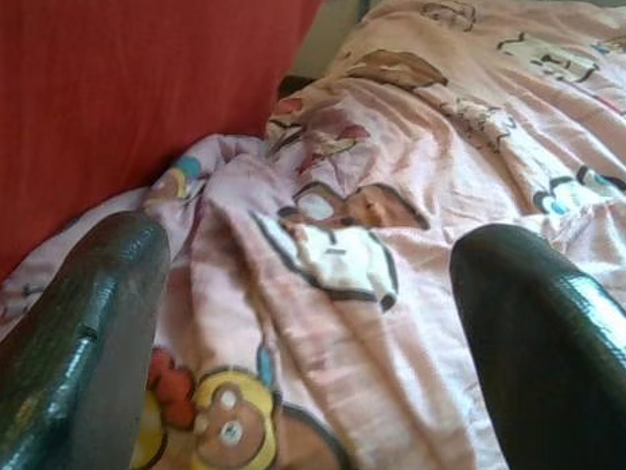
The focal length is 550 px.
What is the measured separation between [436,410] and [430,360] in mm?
40

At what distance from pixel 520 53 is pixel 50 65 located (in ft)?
3.160

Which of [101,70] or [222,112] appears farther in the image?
[222,112]

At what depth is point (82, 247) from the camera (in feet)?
0.272

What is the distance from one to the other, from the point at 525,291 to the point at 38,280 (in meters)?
0.407

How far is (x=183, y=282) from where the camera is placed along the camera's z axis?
1.334ft

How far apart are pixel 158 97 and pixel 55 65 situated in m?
0.148

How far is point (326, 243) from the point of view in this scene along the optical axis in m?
0.473

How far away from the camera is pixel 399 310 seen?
0.454 metres

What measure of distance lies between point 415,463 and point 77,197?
0.331 m

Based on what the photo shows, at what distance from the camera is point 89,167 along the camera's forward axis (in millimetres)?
420

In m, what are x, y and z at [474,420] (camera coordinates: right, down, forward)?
(0.117, 0.136, 0.408)

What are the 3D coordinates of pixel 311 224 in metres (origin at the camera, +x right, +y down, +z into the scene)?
(-0.003, -0.011, 0.592)

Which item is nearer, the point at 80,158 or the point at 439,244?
the point at 80,158

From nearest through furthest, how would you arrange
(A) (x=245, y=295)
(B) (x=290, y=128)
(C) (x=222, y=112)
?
(A) (x=245, y=295), (C) (x=222, y=112), (B) (x=290, y=128)

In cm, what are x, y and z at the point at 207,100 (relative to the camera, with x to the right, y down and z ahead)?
(-11.0, -14.0, 55.5)

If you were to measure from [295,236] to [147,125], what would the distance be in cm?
16.3

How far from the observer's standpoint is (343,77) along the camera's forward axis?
973 millimetres

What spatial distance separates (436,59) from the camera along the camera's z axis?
0.996 metres

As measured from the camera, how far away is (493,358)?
0.299 feet

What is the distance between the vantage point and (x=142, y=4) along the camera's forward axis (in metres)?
0.349

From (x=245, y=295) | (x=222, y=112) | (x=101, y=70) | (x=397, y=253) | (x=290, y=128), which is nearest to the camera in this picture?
(x=101, y=70)

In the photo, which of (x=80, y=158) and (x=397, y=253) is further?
(x=397, y=253)
